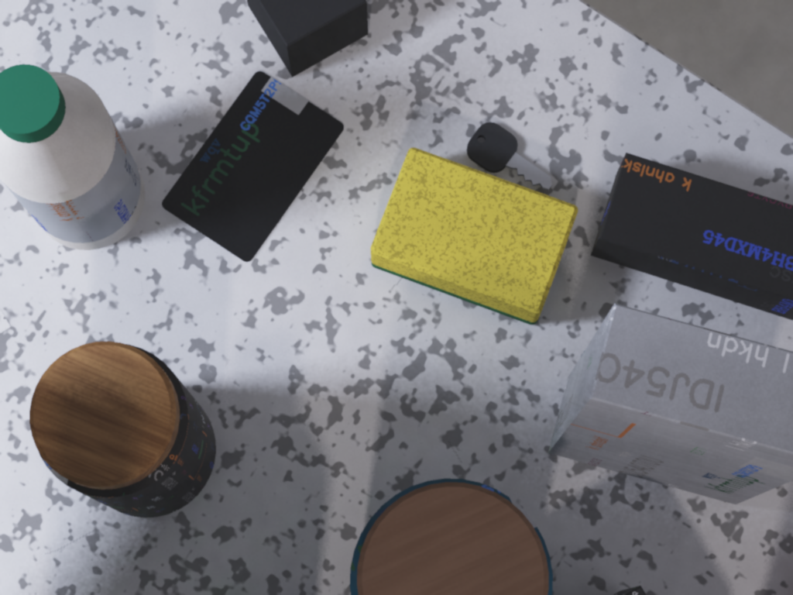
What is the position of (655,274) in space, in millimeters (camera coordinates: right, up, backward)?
(127, 11, -812)

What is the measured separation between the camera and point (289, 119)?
2.728ft

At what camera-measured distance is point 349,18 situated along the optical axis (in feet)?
2.646

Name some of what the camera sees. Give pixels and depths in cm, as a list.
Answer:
- card (252,166): 82.7 cm
- jar (122,429): 66.5 cm

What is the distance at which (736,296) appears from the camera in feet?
2.629

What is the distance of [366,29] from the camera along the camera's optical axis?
83.4cm

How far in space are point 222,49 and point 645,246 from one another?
0.237 meters

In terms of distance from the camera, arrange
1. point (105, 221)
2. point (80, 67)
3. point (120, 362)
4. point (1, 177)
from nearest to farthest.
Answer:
point (120, 362) < point (1, 177) < point (105, 221) < point (80, 67)

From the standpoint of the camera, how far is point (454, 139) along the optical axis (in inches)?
32.69

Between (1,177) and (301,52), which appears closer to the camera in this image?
(1,177)

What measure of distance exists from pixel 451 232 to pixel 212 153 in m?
0.131

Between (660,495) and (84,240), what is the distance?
0.303 meters

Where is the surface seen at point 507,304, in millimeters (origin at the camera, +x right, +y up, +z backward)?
(53, -3, -784)

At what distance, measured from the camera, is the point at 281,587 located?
785mm

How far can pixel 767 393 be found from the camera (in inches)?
24.56

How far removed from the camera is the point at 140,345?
809mm

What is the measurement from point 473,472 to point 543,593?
154 millimetres

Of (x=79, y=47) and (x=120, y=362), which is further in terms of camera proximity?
(x=79, y=47)
